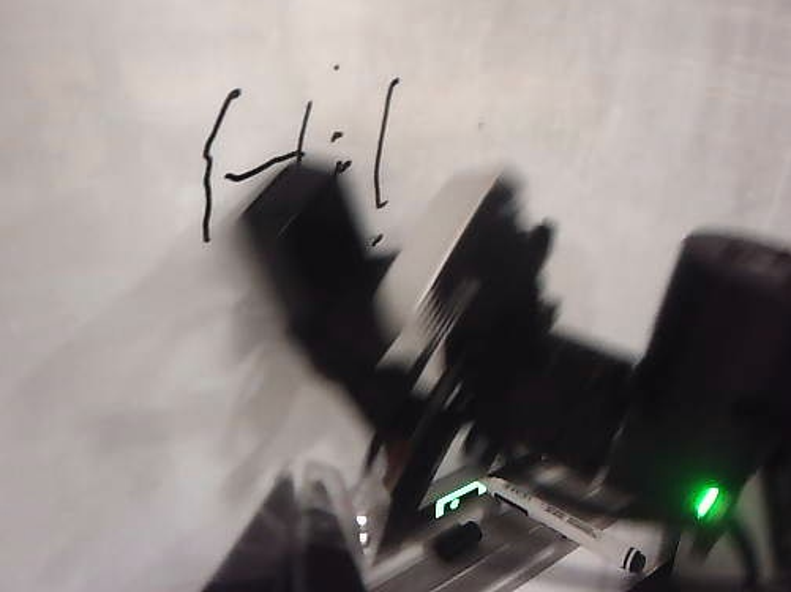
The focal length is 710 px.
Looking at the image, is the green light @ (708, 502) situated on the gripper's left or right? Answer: right
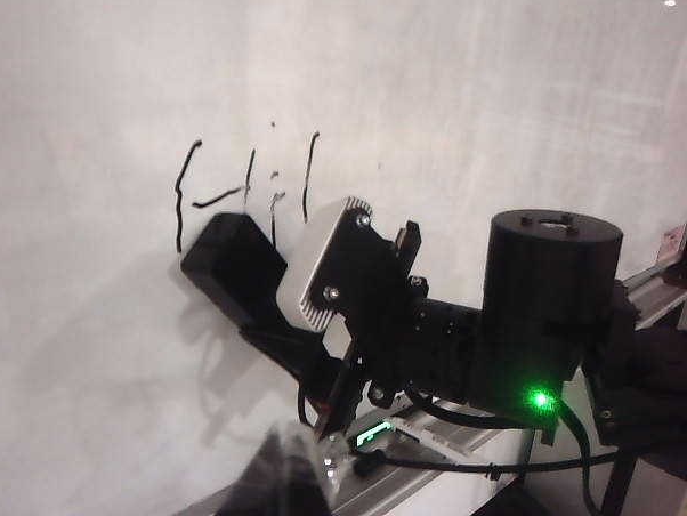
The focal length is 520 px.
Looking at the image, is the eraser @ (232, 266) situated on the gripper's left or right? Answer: left
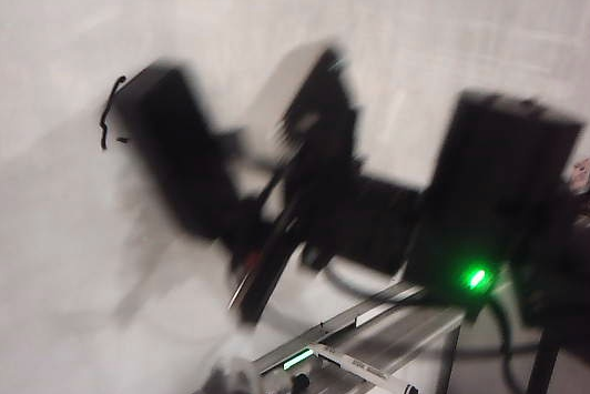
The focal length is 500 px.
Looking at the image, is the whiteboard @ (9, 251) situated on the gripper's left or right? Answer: left
